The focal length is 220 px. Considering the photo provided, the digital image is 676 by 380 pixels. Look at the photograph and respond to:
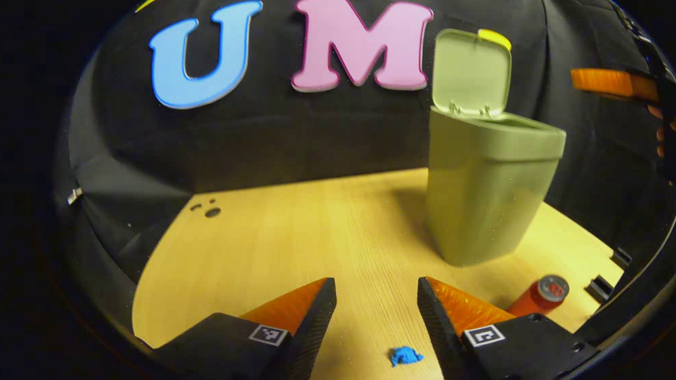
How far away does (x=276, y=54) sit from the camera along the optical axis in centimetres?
38.5

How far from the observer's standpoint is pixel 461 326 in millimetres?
69

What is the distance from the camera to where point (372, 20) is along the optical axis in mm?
347

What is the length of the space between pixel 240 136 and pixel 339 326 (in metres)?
0.527

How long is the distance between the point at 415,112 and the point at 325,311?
22.44 inches

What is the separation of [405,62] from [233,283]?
656mm

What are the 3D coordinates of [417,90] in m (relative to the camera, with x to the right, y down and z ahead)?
(0.200, -0.298, 0.486)

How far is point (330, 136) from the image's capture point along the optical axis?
1.846 ft

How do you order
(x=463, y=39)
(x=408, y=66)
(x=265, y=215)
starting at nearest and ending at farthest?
(x=463, y=39) < (x=408, y=66) < (x=265, y=215)

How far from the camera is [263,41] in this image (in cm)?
35.8

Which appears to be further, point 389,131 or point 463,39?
point 389,131

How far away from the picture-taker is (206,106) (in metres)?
0.435

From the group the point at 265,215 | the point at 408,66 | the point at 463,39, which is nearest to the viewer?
the point at 463,39

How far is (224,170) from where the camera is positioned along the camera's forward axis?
0.594 meters

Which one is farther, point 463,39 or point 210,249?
point 210,249

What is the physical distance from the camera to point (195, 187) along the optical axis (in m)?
0.622

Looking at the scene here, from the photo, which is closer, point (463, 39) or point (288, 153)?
point (463, 39)

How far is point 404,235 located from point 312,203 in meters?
0.268

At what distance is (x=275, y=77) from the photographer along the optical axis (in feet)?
1.393

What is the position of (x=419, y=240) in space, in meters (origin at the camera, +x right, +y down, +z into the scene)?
(0.168, 0.123, 0.424)

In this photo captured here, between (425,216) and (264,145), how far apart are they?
0.466m

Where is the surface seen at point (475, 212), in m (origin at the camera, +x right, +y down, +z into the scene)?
(0.202, 0.039, 0.274)

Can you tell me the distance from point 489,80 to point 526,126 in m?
0.142
